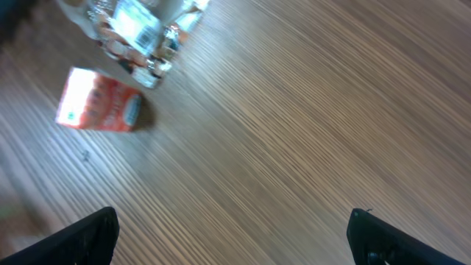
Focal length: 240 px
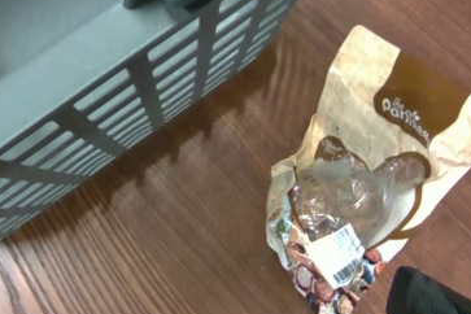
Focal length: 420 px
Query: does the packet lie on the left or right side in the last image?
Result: Right
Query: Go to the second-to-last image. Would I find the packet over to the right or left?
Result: Left
